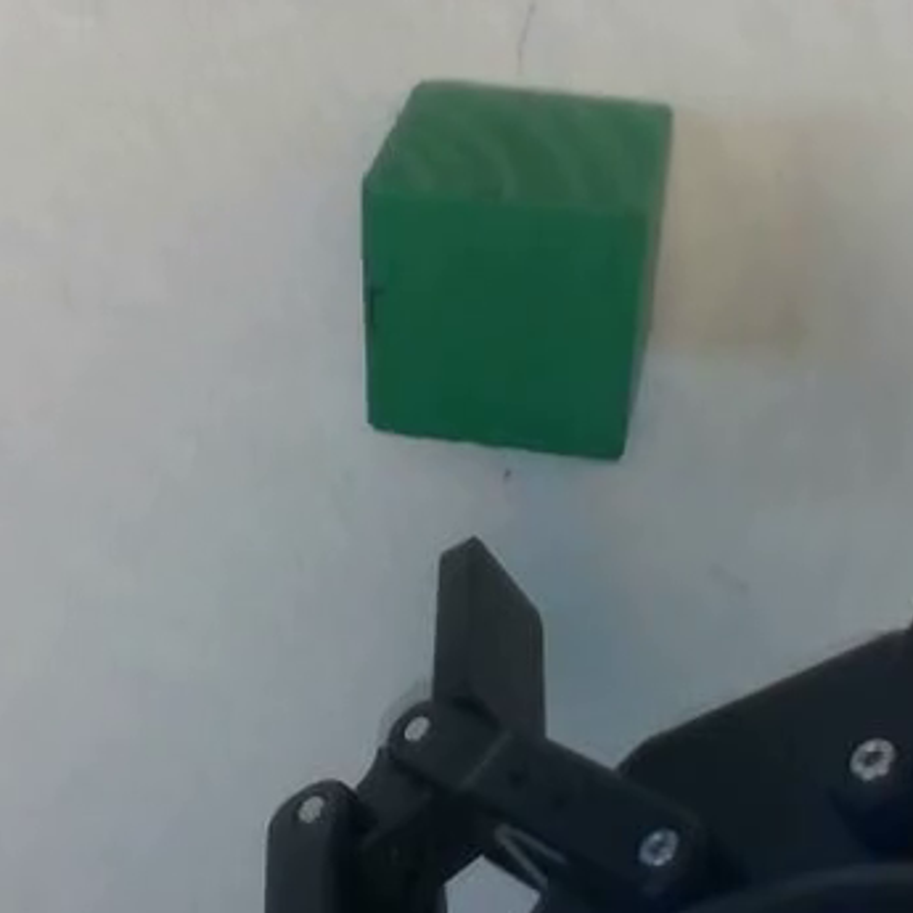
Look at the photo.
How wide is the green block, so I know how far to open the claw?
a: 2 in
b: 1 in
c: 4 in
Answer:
a
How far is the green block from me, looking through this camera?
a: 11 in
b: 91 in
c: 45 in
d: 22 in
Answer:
a
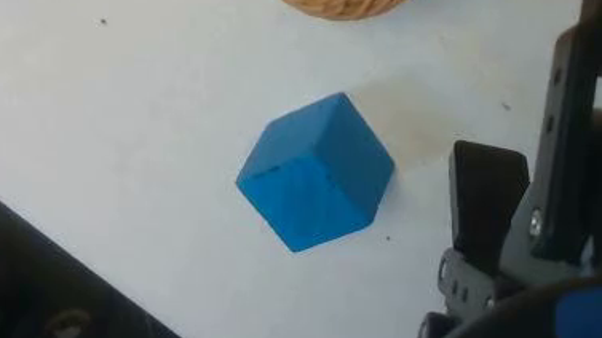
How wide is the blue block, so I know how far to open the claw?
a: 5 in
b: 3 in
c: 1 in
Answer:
b
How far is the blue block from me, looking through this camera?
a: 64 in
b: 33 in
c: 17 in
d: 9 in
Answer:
c
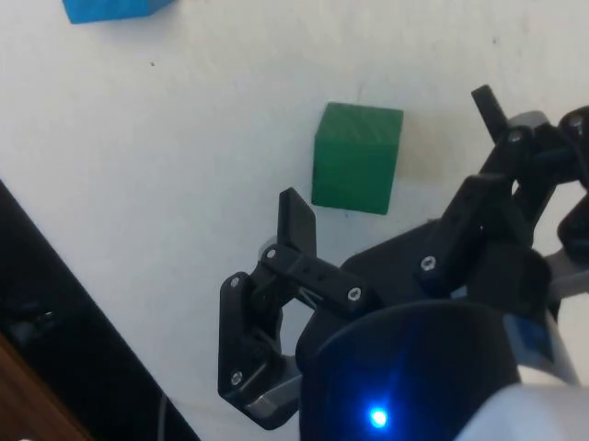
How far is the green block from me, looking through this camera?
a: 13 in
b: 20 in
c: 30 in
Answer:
a
